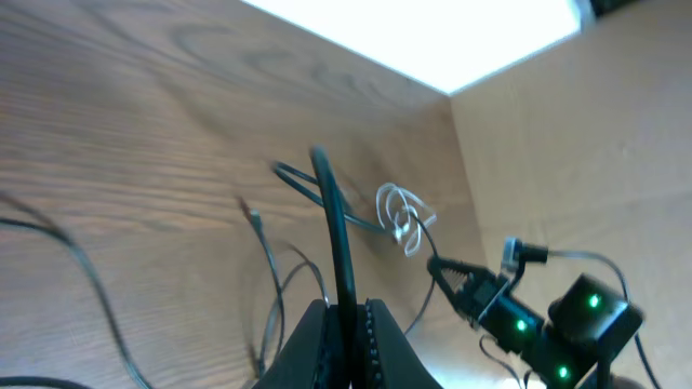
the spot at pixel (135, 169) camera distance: 37.2 centimetres
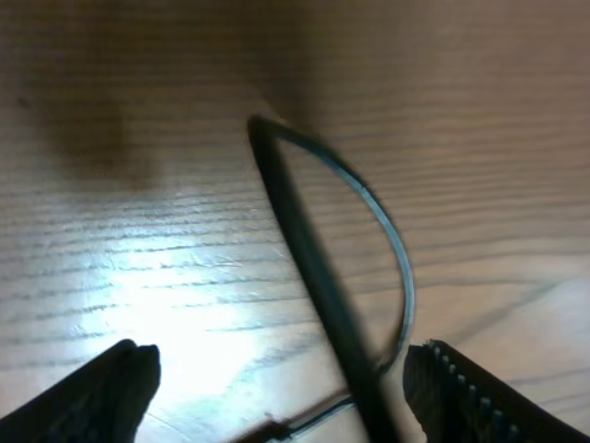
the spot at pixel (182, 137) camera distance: 13.2 centimetres
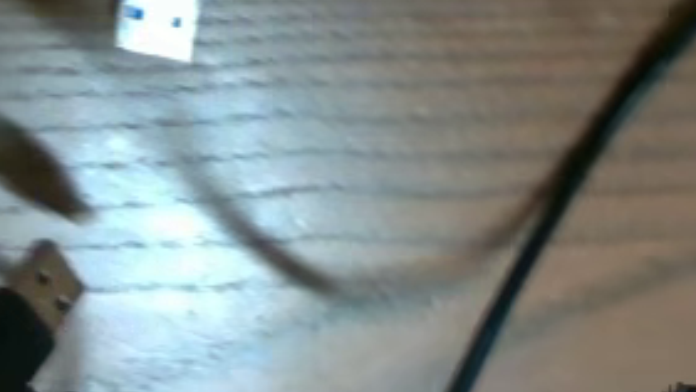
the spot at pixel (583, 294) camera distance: 18.2 centimetres
